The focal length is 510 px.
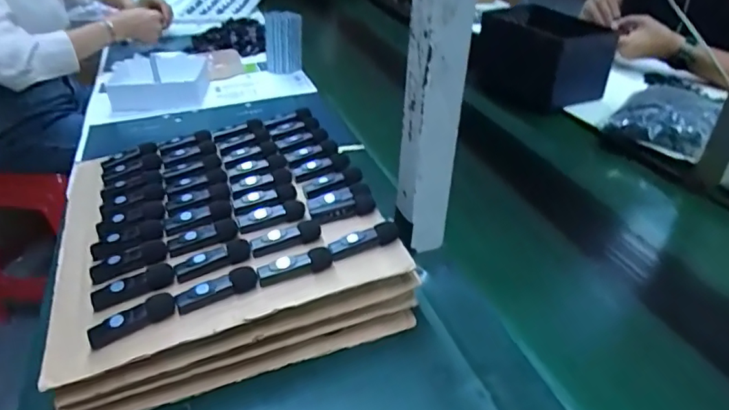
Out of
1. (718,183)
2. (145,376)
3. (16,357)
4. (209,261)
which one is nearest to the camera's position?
(145,376)

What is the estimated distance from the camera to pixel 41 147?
1143 millimetres

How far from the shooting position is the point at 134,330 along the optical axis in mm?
388

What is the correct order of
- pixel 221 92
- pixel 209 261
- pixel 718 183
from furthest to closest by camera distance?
pixel 221 92 → pixel 718 183 → pixel 209 261

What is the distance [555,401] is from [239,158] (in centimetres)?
40.3

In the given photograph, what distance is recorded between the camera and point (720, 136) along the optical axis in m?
0.638

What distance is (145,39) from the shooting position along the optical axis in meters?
1.126

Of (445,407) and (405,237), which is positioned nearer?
(445,407)

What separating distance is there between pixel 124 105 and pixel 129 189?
42.7 centimetres

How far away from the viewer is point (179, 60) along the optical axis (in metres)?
1.025

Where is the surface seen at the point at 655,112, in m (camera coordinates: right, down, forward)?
(0.429, -0.136, 0.746)

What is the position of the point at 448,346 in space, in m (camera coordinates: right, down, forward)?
(0.073, 0.124, 0.441)

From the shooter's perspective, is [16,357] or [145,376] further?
[16,357]

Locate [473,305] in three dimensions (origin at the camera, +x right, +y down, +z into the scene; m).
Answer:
(0.106, 0.098, 0.494)

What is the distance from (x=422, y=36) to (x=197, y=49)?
886 mm

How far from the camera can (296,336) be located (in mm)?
426

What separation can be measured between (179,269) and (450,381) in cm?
24.4

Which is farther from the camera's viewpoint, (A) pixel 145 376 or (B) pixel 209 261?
(B) pixel 209 261

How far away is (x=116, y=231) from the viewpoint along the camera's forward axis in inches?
19.07

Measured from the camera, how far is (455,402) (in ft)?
1.307

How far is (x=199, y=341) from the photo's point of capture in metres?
0.390

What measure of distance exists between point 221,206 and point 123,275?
0.359 feet

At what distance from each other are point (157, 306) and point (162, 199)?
6.10 inches
